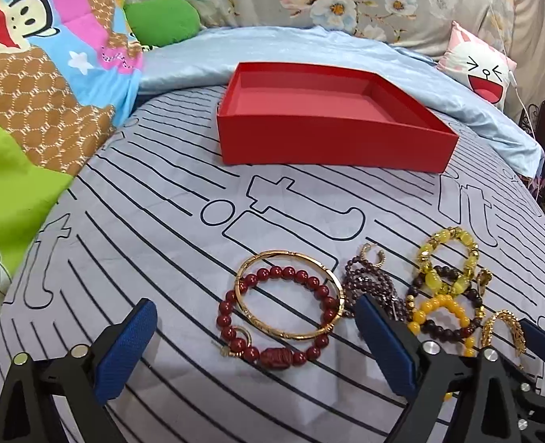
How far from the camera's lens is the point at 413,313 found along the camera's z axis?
0.115m

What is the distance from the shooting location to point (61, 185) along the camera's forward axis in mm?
207

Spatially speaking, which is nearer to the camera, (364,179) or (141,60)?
(364,179)

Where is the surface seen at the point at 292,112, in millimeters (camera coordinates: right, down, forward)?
(29, -143, 303)

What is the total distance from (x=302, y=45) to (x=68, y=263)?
0.779m

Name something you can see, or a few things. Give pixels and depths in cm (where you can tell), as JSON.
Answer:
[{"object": "white face pillow", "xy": [481, 70]}, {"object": "empty red box", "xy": [329, 126], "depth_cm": 18.8}, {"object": "thin gold bangle", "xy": [289, 294]}, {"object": "dark red bead bracelet", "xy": [273, 318]}, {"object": "green cushion", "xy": [161, 22]}, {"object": "cartoon quilt", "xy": [13, 106]}]

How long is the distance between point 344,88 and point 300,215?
320 mm

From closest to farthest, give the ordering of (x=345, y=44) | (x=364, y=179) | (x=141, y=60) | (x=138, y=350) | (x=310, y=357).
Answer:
(x=138, y=350) → (x=310, y=357) → (x=364, y=179) → (x=141, y=60) → (x=345, y=44)

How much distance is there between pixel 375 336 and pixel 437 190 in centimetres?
19.0

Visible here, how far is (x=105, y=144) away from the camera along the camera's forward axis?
0.259m

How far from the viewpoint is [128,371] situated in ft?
0.238

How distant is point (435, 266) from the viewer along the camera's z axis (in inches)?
5.77

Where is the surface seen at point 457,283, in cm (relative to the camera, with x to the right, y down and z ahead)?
(13.2, 4.2, 13.4)

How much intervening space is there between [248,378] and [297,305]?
0.049m

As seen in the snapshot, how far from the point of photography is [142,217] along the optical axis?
6.76 inches

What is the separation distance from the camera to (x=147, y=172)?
0.687ft

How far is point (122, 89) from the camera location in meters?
0.325

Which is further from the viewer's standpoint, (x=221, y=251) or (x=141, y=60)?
(x=141, y=60)
